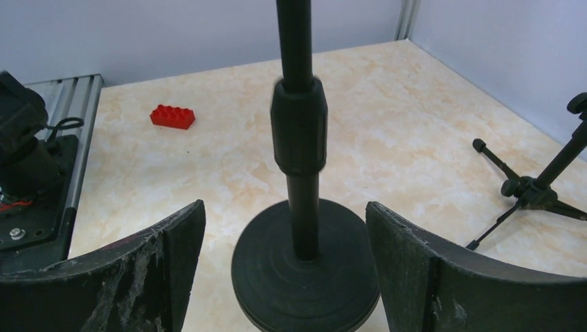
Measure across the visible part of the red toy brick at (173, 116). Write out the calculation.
Physical size ≈ 7.0 cm
Edges: (151, 113), (193, 120)
Apparent size = √((193 − 151)² + (120 − 113)²) = 43 px
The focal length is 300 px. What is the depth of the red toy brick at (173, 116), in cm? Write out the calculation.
Distance from the camera = focal length × physical size / apparent size = 300 × 7.0 / 43 = 48.8 cm
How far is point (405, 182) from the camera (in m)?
0.411
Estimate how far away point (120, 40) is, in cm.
58.4
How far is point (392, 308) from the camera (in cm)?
11.3
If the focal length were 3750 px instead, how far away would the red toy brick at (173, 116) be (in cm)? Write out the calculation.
Distance from the camera = focal length × physical size / apparent size = 3750 × 7.0 / 43 = 610.5 cm
